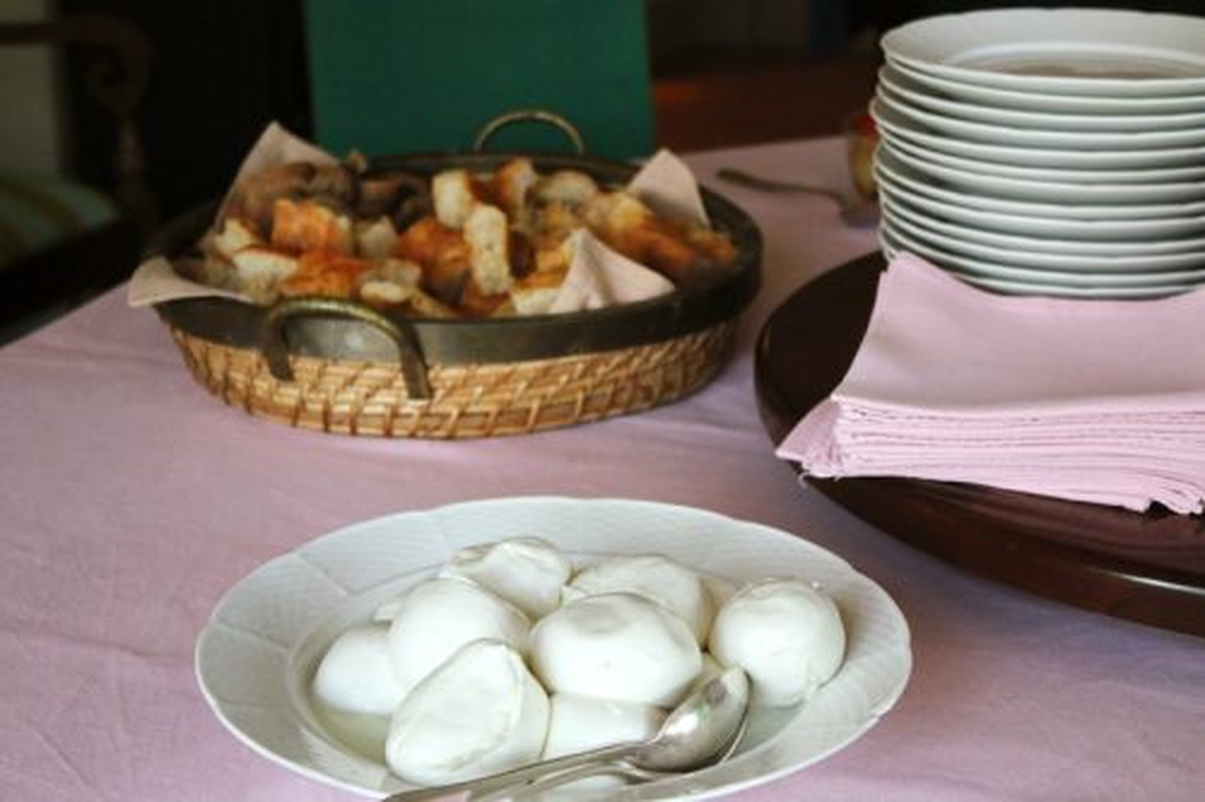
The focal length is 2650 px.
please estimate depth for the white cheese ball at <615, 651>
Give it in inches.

Around 46.8in.

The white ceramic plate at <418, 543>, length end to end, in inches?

I'd guess 13.6in.

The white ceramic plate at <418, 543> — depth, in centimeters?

139.8cm or so.

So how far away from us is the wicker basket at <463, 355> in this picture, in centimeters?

Close to 167.8cm.

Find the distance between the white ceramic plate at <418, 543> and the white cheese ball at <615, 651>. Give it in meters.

Estimated: 0.237m.

